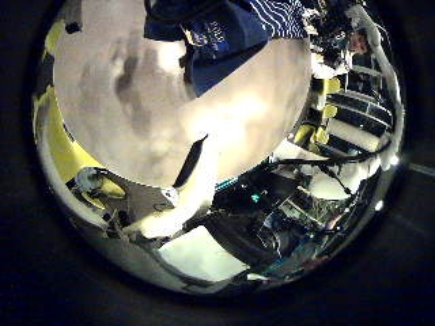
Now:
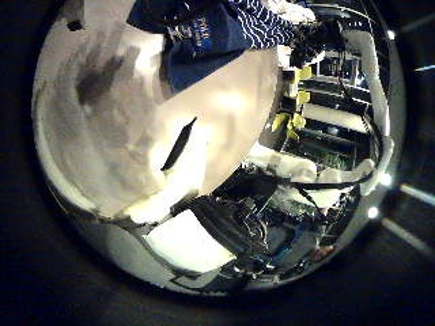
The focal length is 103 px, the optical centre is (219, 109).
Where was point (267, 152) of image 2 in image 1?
[294, 149]
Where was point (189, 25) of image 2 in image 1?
moved
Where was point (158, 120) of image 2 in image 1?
[229, 86]
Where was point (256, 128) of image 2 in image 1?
[289, 121]
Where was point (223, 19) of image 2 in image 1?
moved
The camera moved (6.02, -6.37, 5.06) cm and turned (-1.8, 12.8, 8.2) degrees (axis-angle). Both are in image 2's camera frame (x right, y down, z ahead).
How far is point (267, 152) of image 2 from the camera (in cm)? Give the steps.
Same point in image 1: (294, 149)
Lens distortion: too large to triangulate
Depth ≈ 39.5 cm
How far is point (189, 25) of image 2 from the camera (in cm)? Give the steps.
Same point in image 1: it moved, so can't triangulate
Depth ≈ 9.0 cm
